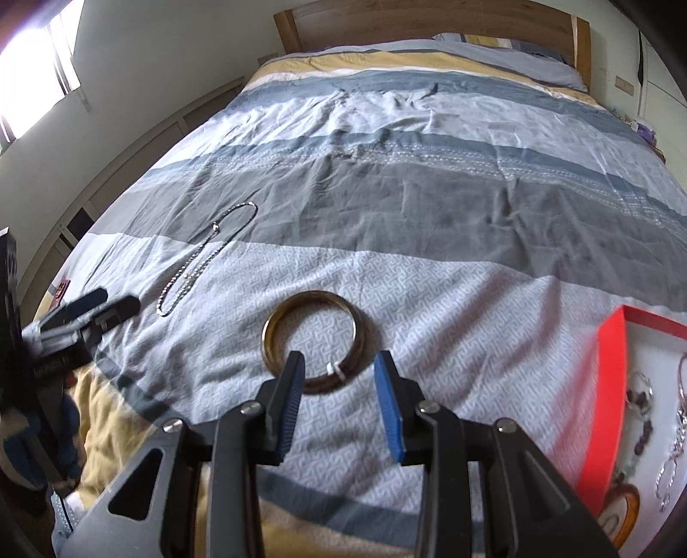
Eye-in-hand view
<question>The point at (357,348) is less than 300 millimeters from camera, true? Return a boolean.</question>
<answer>true</answer>
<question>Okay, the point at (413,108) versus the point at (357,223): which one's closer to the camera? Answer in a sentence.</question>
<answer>Looking at the point at (413,108) and the point at (357,223), what sits nearer the lens is the point at (357,223).</answer>
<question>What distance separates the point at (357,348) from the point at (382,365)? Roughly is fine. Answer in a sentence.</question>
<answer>Going straight from the point at (357,348) to the point at (382,365) covers 61 millimeters.</answer>
